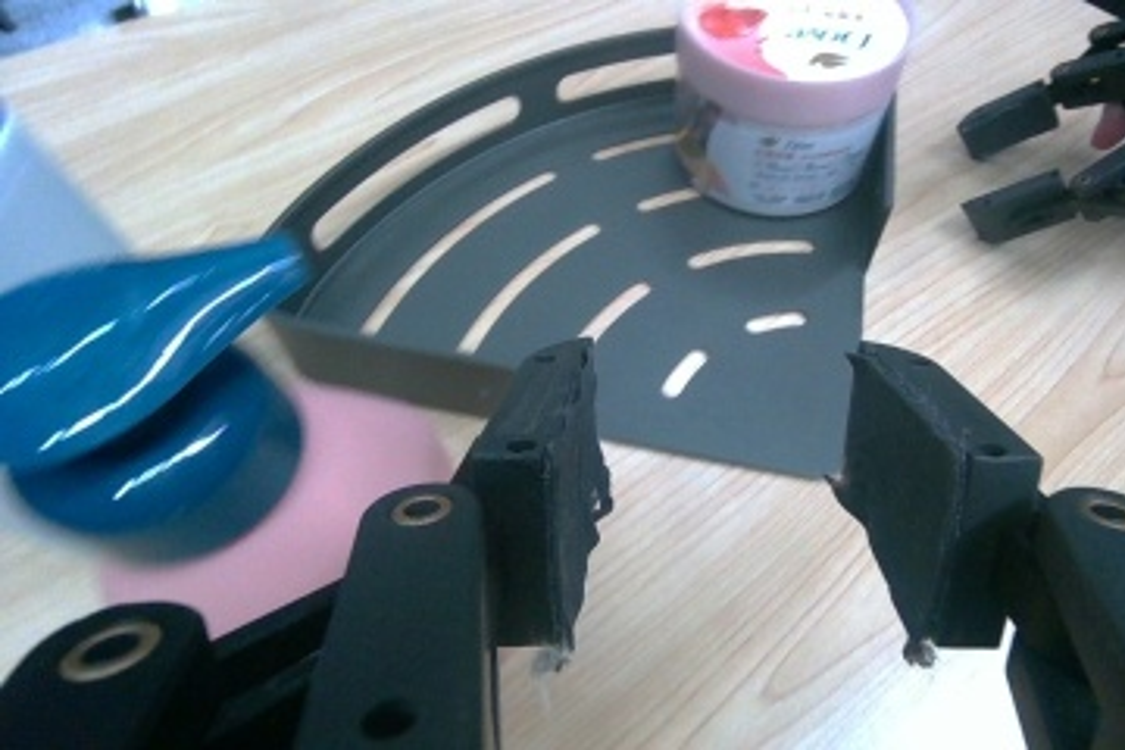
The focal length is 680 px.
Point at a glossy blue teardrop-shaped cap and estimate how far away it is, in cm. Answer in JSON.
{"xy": [117, 326], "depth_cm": 10.3}
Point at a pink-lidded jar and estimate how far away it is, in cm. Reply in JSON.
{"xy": [789, 64], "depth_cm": 25.5}
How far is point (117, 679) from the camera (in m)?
0.052
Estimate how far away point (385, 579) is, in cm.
6.1
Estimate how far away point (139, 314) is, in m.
0.105
